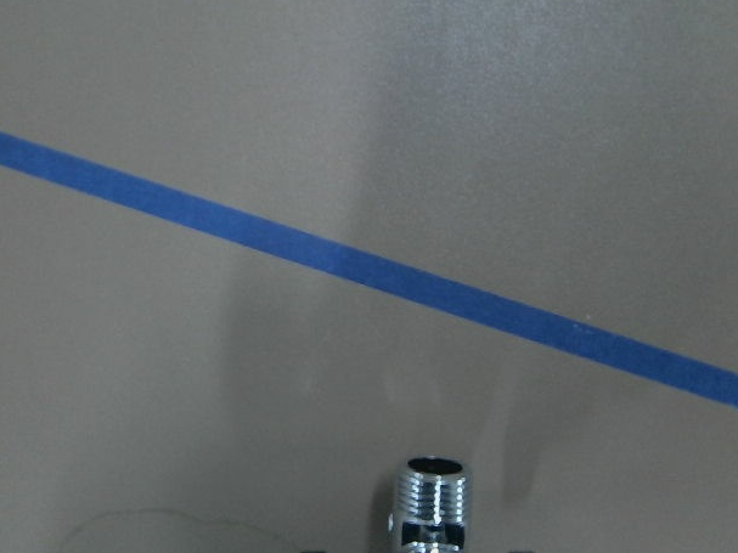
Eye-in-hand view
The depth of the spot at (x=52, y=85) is 17 cm.
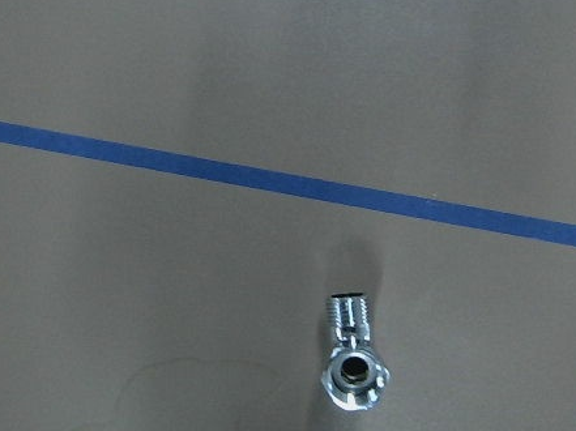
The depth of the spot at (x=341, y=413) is 30 cm.
